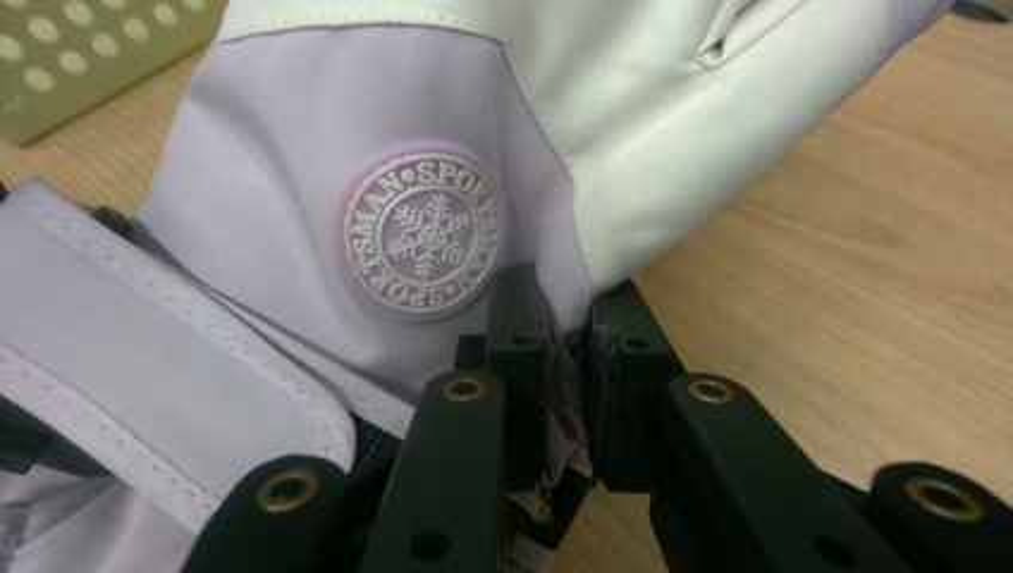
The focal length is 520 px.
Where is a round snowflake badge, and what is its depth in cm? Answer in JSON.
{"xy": [421, 232], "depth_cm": 8.7}
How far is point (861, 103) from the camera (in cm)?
21.3
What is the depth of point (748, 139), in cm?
8.9
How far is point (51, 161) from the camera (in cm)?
22.5
